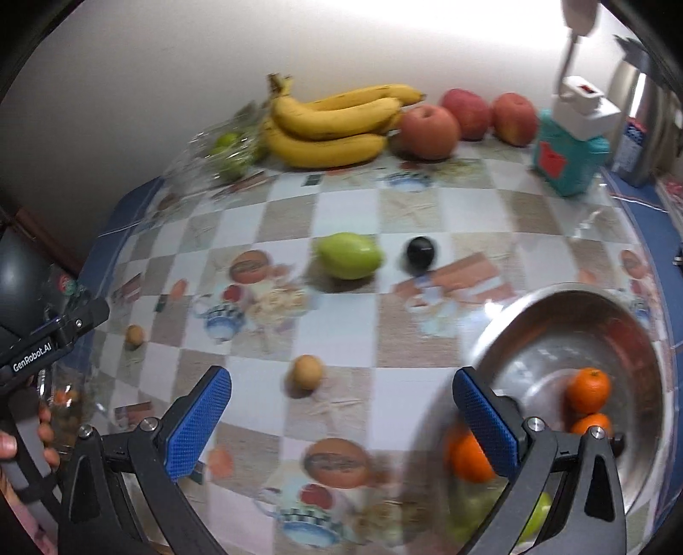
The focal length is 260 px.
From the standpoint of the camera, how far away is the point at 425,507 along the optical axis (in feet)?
0.440

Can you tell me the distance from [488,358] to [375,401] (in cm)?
8.6

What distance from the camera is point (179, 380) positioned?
0.732ft

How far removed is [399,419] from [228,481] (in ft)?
0.514

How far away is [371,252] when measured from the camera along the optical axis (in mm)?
203

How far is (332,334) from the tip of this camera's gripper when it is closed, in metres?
0.082

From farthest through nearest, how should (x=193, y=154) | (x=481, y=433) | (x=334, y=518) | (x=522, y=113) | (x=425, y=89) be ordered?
(x=193, y=154) → (x=425, y=89) → (x=522, y=113) → (x=334, y=518) → (x=481, y=433)

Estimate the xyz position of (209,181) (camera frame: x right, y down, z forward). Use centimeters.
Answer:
(-22.0, -19.0, 37.3)

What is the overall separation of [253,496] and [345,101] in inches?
17.36

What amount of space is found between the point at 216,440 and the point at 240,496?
56mm

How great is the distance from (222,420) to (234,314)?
0.340 feet

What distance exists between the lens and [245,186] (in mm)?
333

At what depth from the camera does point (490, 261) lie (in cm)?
20.5

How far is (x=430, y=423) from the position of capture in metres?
0.163

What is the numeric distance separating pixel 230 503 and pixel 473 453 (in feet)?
0.652

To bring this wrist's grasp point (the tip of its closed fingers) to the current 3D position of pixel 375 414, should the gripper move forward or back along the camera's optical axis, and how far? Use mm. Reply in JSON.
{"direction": "forward", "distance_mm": 46}

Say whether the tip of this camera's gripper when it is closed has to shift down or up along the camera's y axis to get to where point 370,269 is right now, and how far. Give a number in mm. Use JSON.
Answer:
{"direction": "up", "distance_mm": 56}

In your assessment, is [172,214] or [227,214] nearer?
[227,214]

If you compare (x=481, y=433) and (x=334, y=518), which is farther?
(x=334, y=518)

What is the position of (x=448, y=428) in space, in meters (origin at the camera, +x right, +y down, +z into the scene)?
(0.065, 0.080, 0.131)

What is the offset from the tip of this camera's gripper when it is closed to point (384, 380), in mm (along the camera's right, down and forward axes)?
(32, 28, 57)

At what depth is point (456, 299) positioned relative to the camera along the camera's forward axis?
19.9 centimetres

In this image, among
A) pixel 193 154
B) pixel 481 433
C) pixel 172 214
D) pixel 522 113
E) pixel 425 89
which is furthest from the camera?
pixel 193 154

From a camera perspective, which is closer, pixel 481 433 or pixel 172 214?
pixel 481 433

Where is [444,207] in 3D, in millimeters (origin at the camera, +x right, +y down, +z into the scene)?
(106, -88, 240)

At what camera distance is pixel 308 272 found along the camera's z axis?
0.797 ft

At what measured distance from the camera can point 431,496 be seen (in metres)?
0.137
